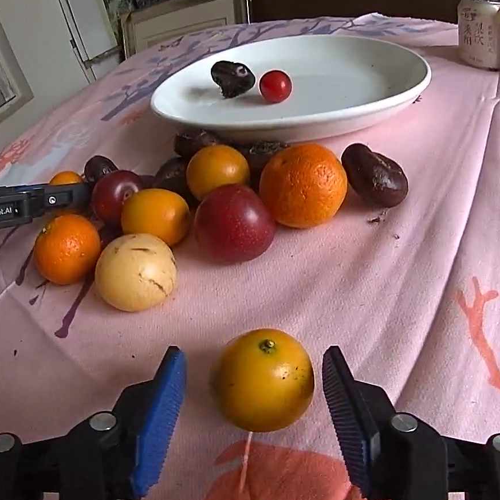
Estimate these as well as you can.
Query: How much jaw opening does the small yellow-orange citrus at <262, 380> require? Tell me briefly.
Result: Roughly 3.4 cm.
Query: Need depth of the small yellow-orange citrus at <262, 380> from the camera. Tell me briefly.
Result: 10.5 cm or so.
